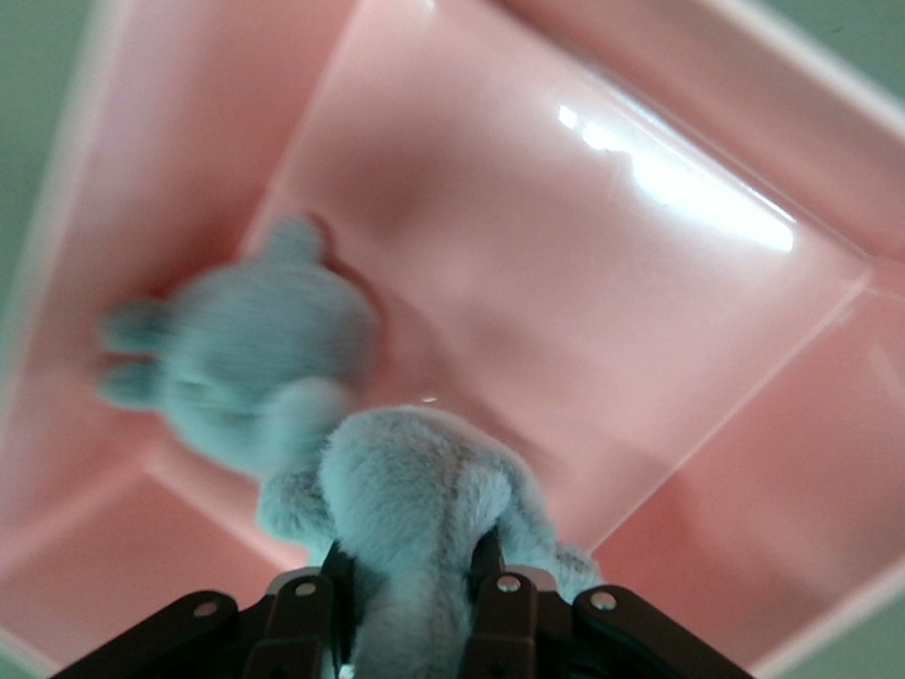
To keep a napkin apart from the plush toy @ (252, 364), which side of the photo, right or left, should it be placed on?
Right.
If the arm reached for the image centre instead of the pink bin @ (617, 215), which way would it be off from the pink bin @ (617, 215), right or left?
Left.
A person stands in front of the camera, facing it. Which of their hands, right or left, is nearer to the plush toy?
Right.
